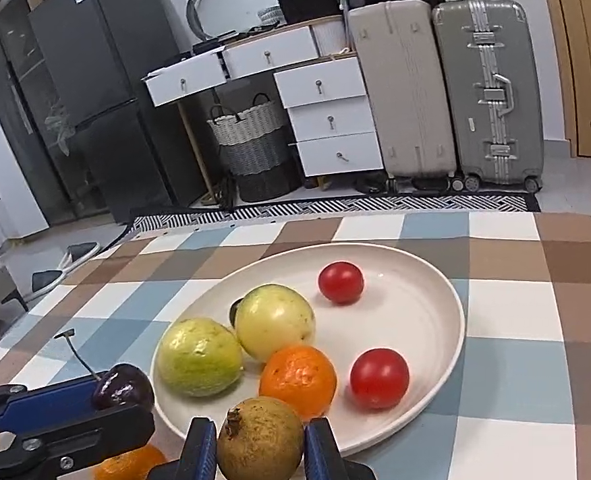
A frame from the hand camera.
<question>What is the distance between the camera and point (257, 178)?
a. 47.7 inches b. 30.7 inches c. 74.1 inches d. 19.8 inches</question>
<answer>c.</answer>
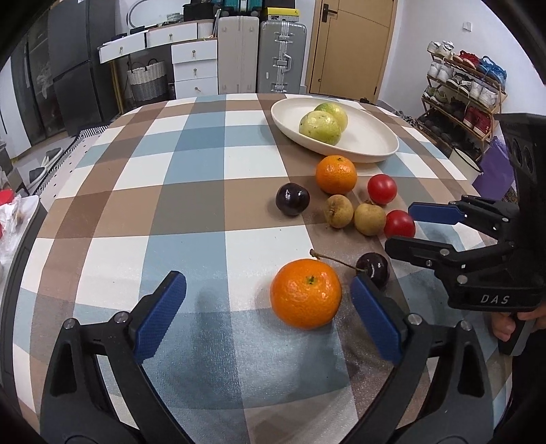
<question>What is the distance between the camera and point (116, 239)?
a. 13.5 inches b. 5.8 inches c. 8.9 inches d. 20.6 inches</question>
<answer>b.</answer>
